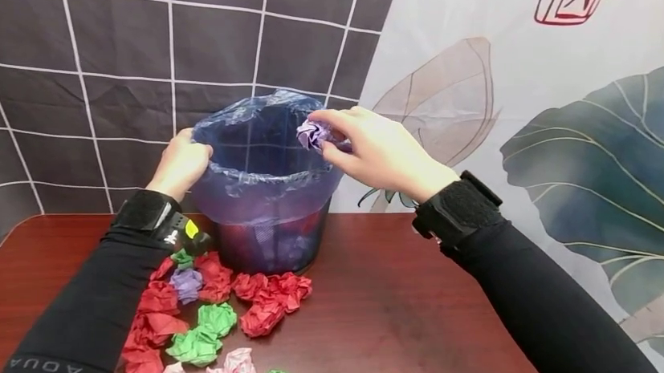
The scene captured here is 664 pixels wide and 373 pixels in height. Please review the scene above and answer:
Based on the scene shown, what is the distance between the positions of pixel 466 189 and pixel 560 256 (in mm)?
539

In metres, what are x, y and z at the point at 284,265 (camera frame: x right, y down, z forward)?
(-0.079, 0.145, 0.625)

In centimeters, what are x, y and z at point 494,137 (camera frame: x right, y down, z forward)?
(30.8, -10.5, 73.5)

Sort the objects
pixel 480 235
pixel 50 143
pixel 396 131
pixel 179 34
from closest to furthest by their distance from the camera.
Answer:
pixel 480 235 < pixel 396 131 < pixel 179 34 < pixel 50 143

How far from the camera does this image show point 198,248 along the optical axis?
1.437ft

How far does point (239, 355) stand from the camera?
0.502 metres

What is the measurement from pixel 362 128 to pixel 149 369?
42.0cm

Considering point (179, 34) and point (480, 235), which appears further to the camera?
point (179, 34)

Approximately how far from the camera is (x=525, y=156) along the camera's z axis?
78.0 centimetres

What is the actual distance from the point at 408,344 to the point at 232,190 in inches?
14.59

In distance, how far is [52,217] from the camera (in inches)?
26.98

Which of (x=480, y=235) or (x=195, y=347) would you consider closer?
(x=480, y=235)

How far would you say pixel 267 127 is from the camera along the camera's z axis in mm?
643

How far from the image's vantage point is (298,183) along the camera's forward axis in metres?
0.473

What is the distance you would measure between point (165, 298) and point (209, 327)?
0.283 feet

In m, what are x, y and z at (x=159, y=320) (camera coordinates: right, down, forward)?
(-0.235, 0.202, 0.513)

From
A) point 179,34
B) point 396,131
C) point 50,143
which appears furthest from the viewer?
point 50,143

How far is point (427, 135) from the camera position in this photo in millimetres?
696

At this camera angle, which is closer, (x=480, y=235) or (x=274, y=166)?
(x=480, y=235)

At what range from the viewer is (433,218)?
37.1 centimetres

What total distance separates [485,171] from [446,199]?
0.471m

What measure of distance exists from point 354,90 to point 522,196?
46.7cm

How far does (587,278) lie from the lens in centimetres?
71.7
